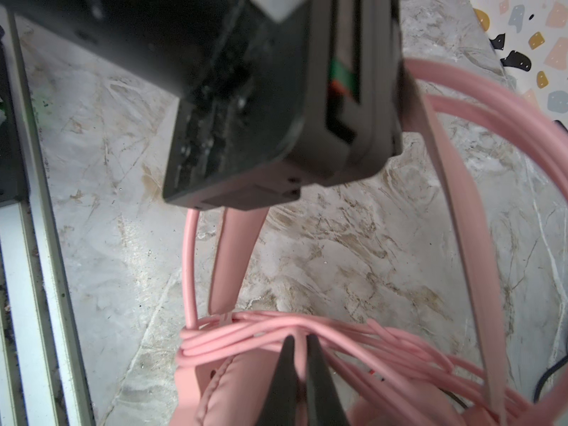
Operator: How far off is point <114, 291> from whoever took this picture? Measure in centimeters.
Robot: About 26.7 centimeters
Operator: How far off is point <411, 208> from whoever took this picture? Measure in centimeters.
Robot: About 32.5 centimeters
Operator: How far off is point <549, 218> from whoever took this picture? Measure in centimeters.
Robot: About 34.9 centimeters
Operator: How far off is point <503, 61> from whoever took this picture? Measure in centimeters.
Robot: About 42.7 centimeters
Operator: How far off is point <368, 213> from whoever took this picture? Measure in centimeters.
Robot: About 31.6 centimeters
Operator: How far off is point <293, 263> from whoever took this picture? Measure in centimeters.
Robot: About 29.2 centimeters
